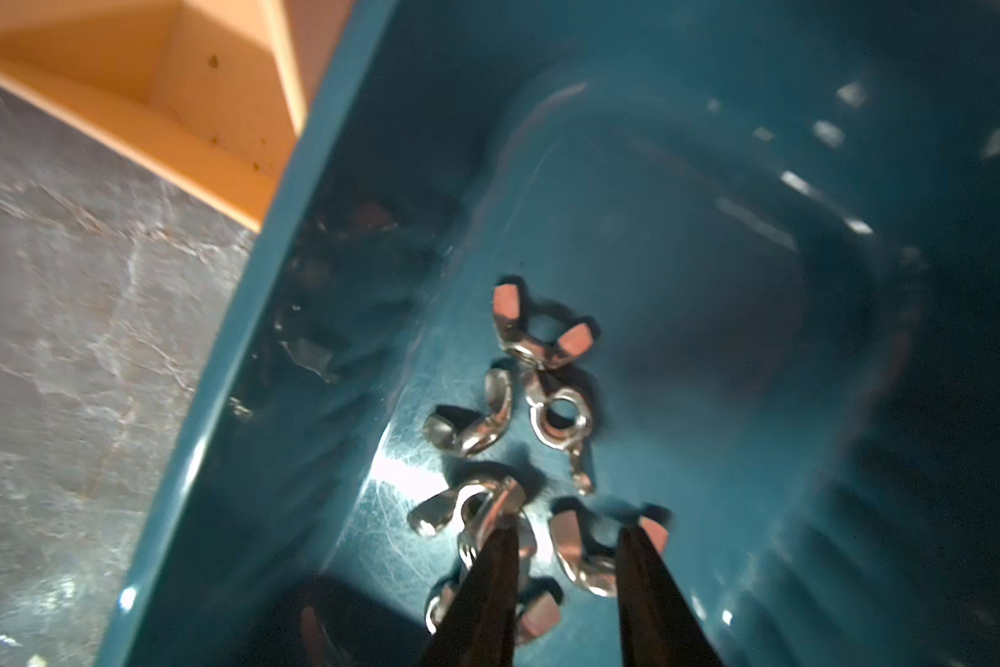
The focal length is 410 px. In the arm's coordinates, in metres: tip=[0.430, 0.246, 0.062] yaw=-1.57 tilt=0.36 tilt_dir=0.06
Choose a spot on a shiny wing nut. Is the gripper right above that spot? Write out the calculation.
Shiny wing nut: pixel (529, 350)
Spot straight below the gripper: (566, 470)
Gap right in the picture ≈ -0.012 m
Gap up in the picture ≈ 0.038 m
Picture right, in the arm's axes = (cos(yaw), sin(yaw)) = (cos(-1.57), sin(-1.57)) = (0.001, -1.000)
Picture up, in the arm's axes = (-sin(yaw), cos(yaw)) = (1.000, 0.001)
Move = gap right × picture right + gap up × picture up = -0.012 × (0.001, -1.000) + 0.038 × (1.000, 0.001) = (0.038, 0.012) m
Target = tip + move = (0.430, 0.246) + (0.038, 0.012) = (0.468, 0.258) m
Length of the move = √(0.038² + 0.012²) = 0.040 m
Lined up (within 0.02 m)? 0.040 ≥ 0.02, so no
